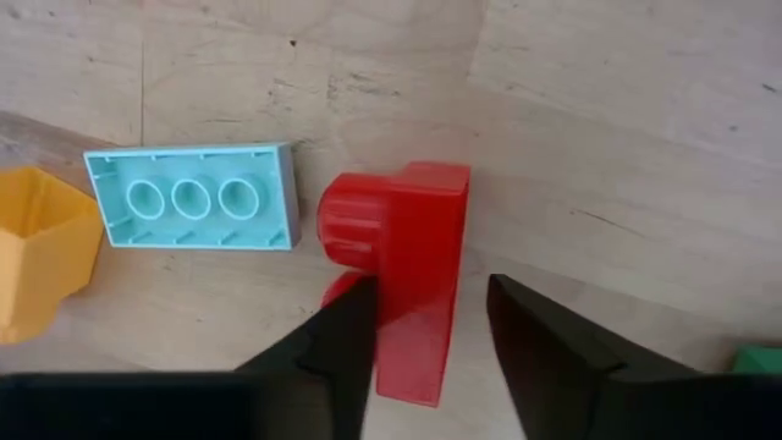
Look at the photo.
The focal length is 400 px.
Would you be wrong to say the yellow block @ [43, 249] is in neither the centre nor the left of the picture?
Answer: yes
Assuming the lens faces south, is the yellow block @ [43, 249] west or east of the pale teal block @ [191, 197]?
Answer: east
If the photo is trimmed a little at a time from the top, which of the pale teal block @ [191, 197] or the red block @ [409, 275] gets cut off first?
Answer: the pale teal block
Going sideways from the left border of the picture to the red block @ [409, 275], would the path cross the pale teal block @ [191, 197]'s horizontal position?
Answer: yes
